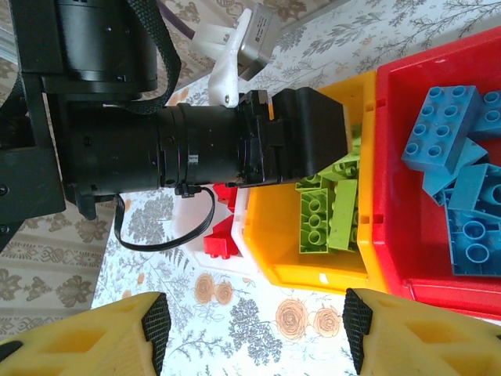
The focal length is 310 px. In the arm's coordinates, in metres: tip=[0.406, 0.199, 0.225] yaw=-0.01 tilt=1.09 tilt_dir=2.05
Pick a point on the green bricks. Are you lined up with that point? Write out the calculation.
Green bricks: at (325, 211)
Spot straight below the gripper: (438, 321)
Gap right in the image ~ -0.071 m
Gap up in the image ~ 0.105 m
Image right, in the arm's axes = (cos(yaw), sin(yaw)) = (cos(-0.01), sin(-0.01)) = (1.000, -0.010)
Image up, in the arm's axes = (-sin(yaw), cos(yaw)) = (0.010, 1.000)
Move = gap right * image right + gap up * image up = -0.071 * (1.000, -0.010) + 0.105 * (0.010, 1.000) = (-0.070, 0.106) m
New position = tip + move = (0.406, 0.199) + (-0.070, 0.106) = (0.336, 0.305) m
Length of the move = sqrt((-0.070)**2 + 0.106**2) = 0.127 m
Lined up (within 0.02 m)? 0.127 >= 0.02, so no
